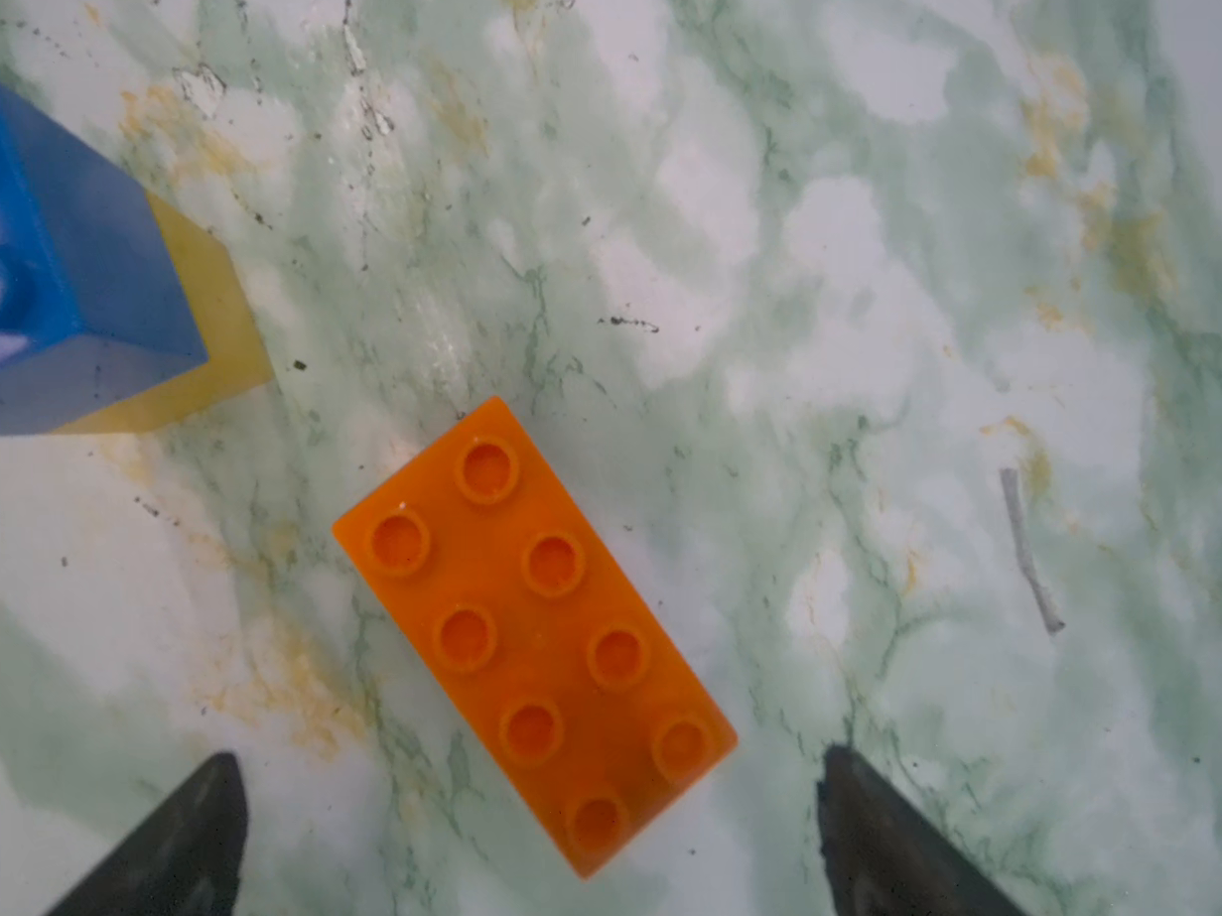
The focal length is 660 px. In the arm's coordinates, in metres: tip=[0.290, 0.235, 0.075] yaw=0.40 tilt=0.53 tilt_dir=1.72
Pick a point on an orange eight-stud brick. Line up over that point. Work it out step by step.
Orange eight-stud brick: pixel (531, 632)
Going straight down, the gripper lands at: (541, 773)
Gap right in the picture ≈ -0.002 m
Gap up in the picture ≈ 0.019 m
Picture right, in the arm's axes = (cos(yaw), sin(yaw)) = (cos(0.40), sin(0.40)) = (0.921, 0.389)
Picture up, in the arm's axes = (-sin(yaw), cos(yaw)) = (-0.389, 0.921)
Move = gap right * picture right + gap up * picture up = -0.002 * (0.921, 0.389) + 0.019 * (-0.389, 0.921) = (-0.009, 0.017) m
Goal = tip + move = (0.290, 0.235) + (-0.009, 0.017) = (0.281, 0.252) m
Length of the move = sqrt((-0.009)^2 + 0.017^2) = 0.019 m
Lined up to begin with (within 0.02 m)? 0.019 < 0.02, so yes
